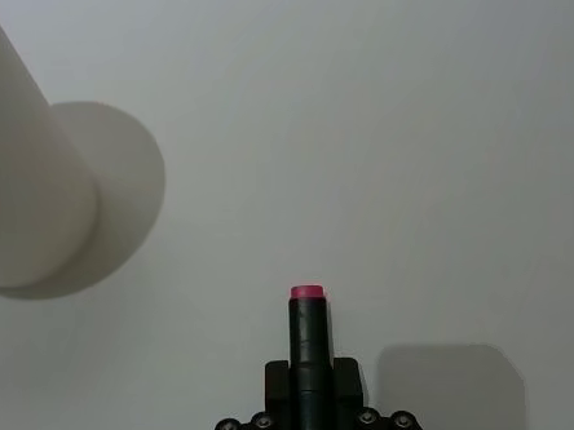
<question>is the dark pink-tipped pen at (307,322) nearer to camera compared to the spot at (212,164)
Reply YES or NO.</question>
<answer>YES</answer>
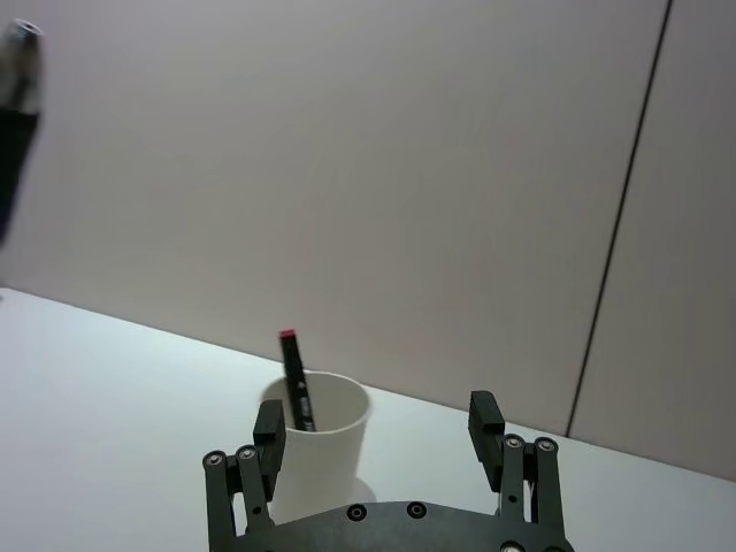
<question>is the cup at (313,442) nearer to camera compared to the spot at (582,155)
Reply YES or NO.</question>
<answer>YES</answer>
